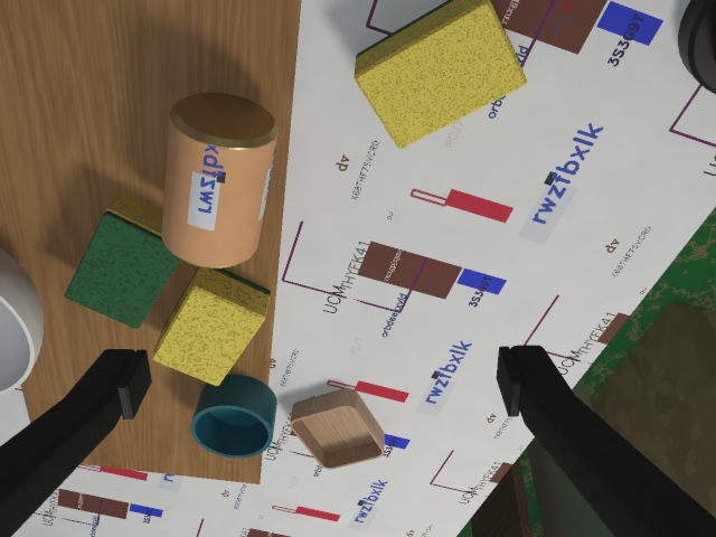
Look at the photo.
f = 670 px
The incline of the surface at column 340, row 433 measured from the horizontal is 0°.
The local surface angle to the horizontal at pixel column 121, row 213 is 89°.
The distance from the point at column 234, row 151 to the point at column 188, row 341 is 22.1 centimetres.
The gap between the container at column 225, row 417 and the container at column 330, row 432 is 1.5 centimetres.
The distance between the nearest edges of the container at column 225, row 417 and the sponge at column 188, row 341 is 2.2 centimetres.
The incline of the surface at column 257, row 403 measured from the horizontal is 88°.
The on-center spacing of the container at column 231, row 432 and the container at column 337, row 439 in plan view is 10.8 centimetres.
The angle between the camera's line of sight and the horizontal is 52°.
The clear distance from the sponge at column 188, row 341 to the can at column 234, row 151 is 5.0 centimetres.
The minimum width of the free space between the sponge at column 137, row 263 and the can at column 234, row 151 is 1.1 centimetres.
